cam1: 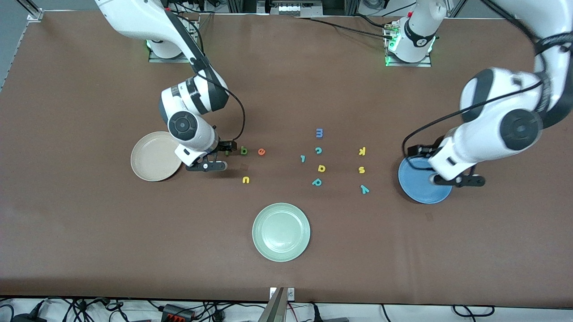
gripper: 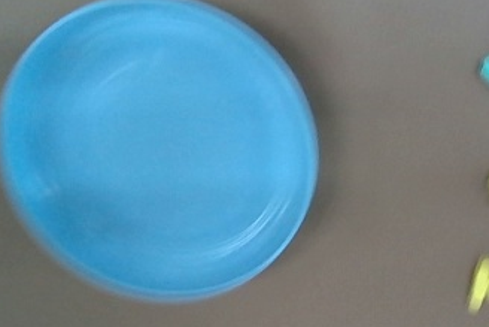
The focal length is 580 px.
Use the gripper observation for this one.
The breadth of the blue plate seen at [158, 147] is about 198 mm.
